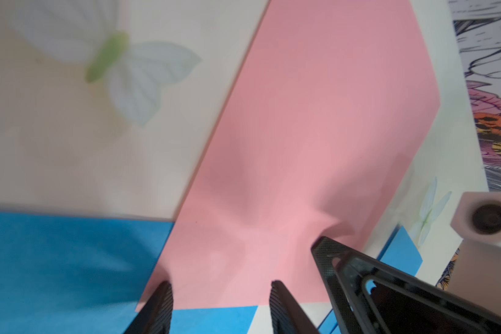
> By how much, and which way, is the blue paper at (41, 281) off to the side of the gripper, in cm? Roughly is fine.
left by 6 centimetres
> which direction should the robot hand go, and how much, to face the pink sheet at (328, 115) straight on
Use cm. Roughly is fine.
right by 6 centimetres, then up by 7 centimetres
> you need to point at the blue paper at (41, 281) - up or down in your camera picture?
up
